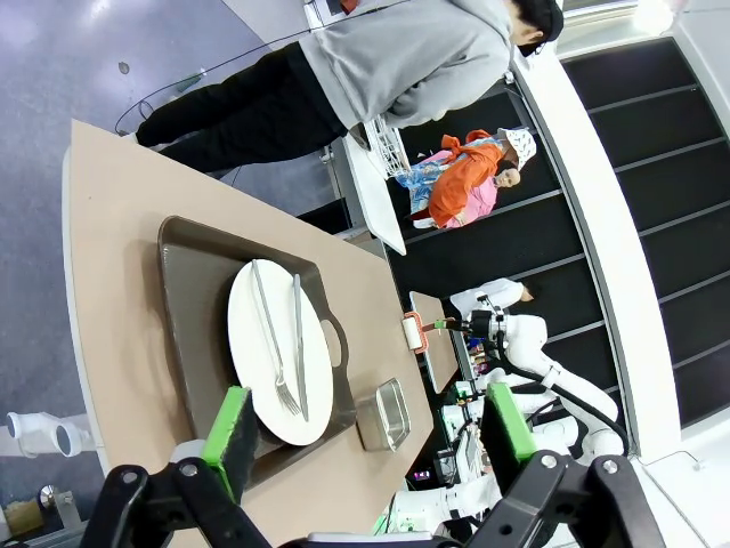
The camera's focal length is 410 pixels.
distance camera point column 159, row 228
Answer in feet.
About 1.3 ft from the camera.
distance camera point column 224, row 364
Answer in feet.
About 1.4 ft from the camera.
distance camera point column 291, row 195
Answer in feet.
About 8.7 ft from the camera.
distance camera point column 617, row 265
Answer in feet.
About 13.1 ft from the camera.
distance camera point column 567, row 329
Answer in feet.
About 14.0 ft from the camera.
